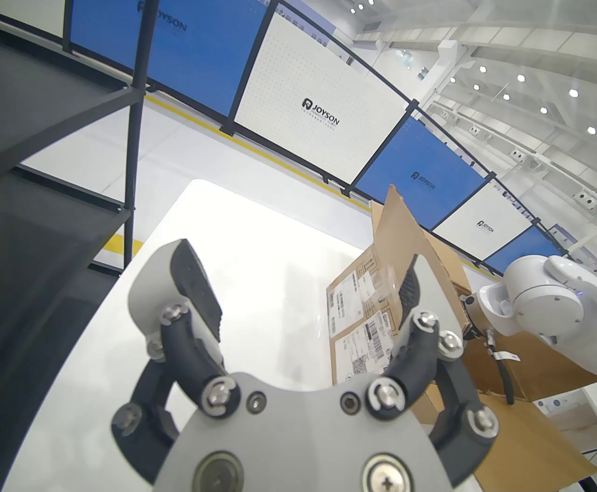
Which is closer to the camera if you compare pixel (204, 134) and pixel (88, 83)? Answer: Pixel (88, 83).
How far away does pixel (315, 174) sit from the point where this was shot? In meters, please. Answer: 2.7 m.
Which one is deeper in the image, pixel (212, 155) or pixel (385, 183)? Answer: Pixel (385, 183).
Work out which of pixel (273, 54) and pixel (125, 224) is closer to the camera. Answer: Pixel (125, 224).
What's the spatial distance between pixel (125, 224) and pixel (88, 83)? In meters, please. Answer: 0.4 m.
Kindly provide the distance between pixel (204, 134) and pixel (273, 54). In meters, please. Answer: 0.9 m.
